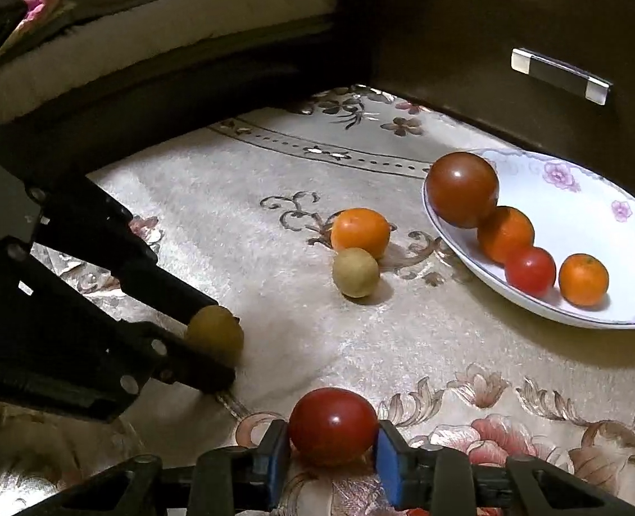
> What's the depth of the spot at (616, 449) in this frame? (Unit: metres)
0.139 metres
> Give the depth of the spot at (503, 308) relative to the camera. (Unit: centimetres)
21.1 centimetres
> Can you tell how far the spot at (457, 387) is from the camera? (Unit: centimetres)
17.4 centimetres
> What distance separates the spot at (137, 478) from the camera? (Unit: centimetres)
7.1 centimetres
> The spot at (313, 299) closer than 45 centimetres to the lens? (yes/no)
yes
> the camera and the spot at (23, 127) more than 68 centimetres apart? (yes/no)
no
